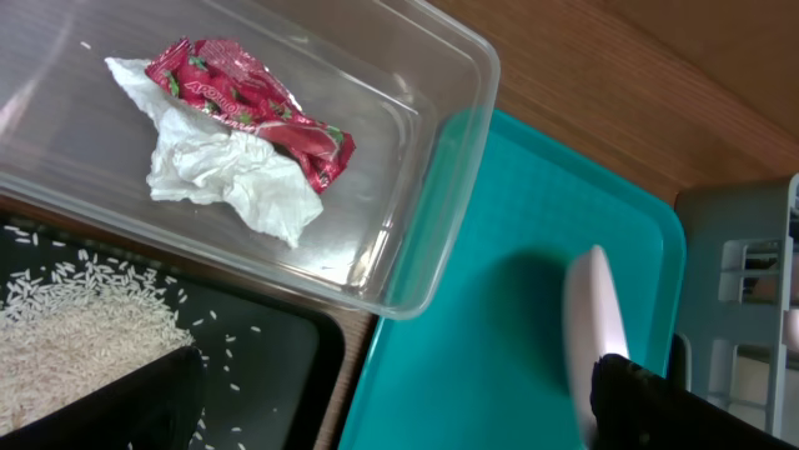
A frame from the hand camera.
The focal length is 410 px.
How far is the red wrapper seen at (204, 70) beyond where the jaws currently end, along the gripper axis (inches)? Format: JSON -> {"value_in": 7.8}
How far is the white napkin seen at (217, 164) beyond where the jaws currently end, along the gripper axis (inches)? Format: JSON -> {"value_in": 7.0}
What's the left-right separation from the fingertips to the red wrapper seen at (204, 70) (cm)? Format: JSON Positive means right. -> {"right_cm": -12.2}
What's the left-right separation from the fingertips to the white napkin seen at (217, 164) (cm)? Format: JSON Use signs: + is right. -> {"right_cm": -11.6}
